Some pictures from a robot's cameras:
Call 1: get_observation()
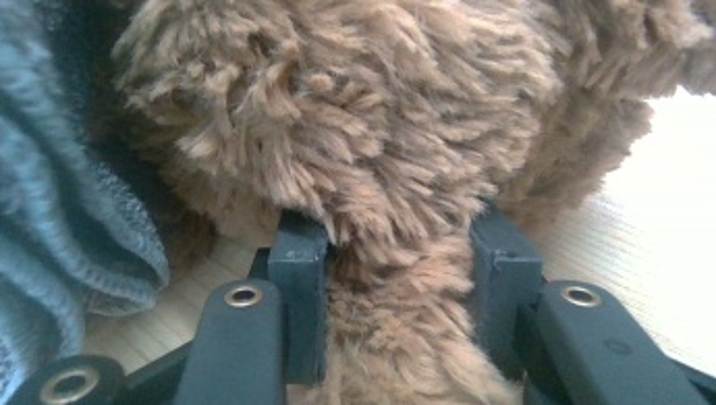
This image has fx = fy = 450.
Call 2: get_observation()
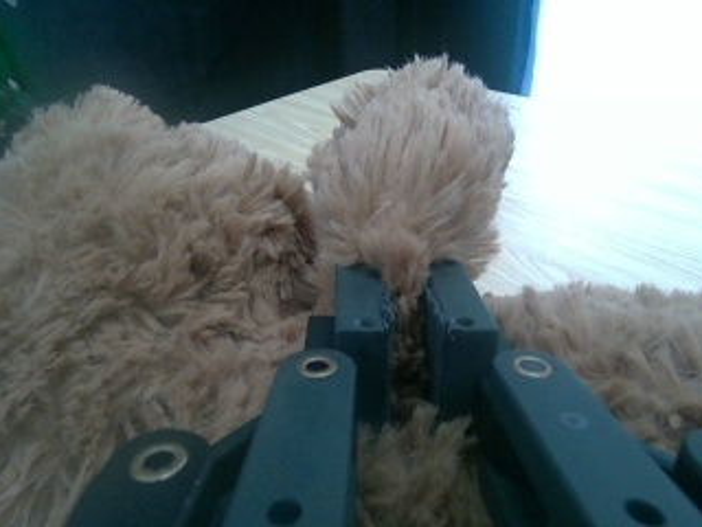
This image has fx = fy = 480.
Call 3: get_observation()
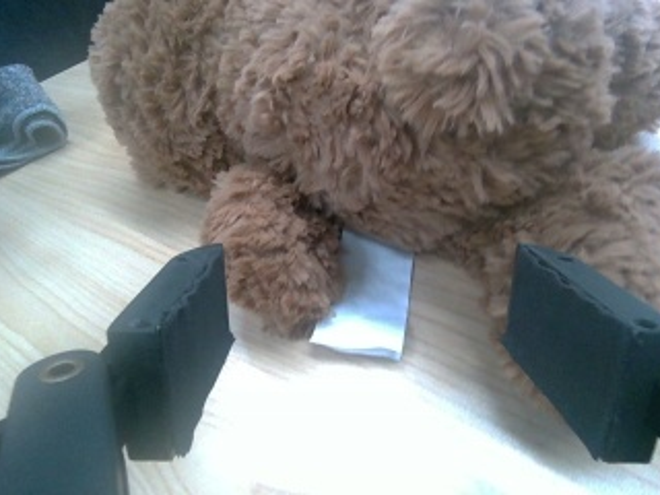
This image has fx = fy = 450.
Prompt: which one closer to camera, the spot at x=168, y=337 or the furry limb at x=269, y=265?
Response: the spot at x=168, y=337

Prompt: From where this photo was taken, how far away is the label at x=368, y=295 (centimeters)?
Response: ~18.7cm

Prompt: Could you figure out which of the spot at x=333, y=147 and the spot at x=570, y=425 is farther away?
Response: the spot at x=333, y=147

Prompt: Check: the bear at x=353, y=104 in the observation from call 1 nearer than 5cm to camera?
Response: no

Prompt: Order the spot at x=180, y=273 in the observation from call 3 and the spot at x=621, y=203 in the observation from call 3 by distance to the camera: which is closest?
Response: the spot at x=180, y=273 in the observation from call 3

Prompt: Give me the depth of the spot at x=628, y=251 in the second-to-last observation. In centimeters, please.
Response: ~27.8cm

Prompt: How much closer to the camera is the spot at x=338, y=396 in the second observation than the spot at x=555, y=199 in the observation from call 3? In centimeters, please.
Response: 8.9cm

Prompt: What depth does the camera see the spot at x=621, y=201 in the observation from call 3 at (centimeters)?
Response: ~13.9cm

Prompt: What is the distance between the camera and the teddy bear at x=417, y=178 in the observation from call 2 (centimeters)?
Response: ~9.6cm

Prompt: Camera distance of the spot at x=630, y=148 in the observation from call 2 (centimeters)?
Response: ~39.7cm

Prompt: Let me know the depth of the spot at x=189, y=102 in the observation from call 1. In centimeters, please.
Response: ~7.6cm

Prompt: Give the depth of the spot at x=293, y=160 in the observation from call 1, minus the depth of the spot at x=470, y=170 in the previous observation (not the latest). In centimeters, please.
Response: -2.1cm

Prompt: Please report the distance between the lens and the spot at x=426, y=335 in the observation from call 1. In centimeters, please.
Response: ~7.5cm

